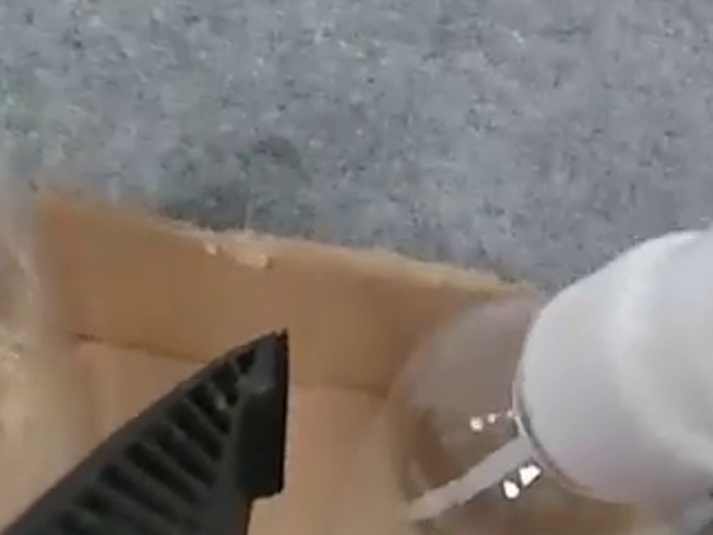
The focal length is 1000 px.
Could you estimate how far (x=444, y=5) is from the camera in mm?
283

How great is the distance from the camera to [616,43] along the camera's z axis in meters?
0.285

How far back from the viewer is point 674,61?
0.935 ft

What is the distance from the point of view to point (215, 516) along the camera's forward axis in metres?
0.102

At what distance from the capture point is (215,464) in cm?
10.6

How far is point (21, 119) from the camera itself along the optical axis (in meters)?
0.251

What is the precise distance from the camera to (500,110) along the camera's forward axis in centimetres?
27.3

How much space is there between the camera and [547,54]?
0.921 feet

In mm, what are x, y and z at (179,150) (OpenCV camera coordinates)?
(-45, -30, 254)

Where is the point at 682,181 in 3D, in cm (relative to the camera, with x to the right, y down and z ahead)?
(8.9, -2.3, 26.8)

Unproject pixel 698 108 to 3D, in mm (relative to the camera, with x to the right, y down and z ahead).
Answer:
(97, -45, 278)

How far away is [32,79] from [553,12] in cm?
14.5

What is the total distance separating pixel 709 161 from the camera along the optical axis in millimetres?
271
